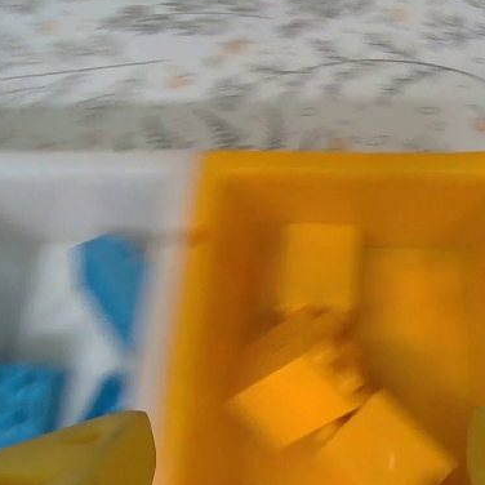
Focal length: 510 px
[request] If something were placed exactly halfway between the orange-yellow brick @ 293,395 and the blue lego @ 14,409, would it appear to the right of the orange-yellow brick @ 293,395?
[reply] no
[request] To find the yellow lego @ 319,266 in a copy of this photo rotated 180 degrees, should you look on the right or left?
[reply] left
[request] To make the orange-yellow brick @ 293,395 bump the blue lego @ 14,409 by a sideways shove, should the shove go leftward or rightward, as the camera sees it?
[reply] leftward
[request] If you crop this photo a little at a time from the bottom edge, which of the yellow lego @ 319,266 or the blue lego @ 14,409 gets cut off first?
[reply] the blue lego
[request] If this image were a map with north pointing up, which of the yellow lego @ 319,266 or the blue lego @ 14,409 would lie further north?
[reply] the yellow lego
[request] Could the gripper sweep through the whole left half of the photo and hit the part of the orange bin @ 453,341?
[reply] no
